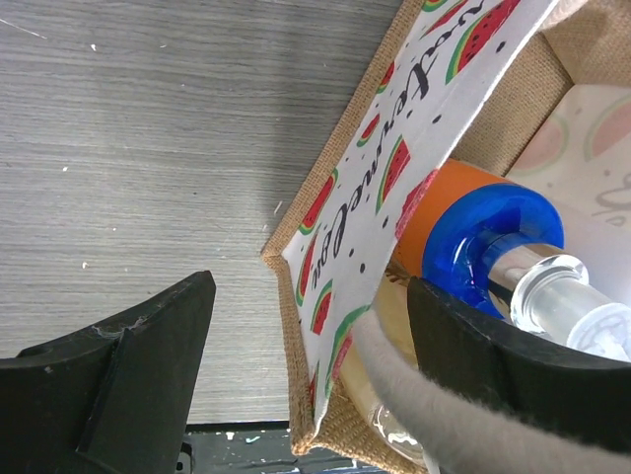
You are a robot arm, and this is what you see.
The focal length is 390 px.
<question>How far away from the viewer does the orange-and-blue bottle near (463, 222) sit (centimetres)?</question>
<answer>roughly 14.6 centimetres</answer>
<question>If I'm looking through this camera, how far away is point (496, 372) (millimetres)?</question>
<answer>roughly 78 millimetres</answer>
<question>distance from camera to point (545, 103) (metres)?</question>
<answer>roughly 0.260 metres</answer>
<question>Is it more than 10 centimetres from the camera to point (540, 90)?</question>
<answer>yes</answer>
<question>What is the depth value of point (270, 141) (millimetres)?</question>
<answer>roughly 245 millimetres</answer>
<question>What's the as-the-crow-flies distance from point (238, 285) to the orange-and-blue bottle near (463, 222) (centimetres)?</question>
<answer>roughly 18.1 centimetres</answer>
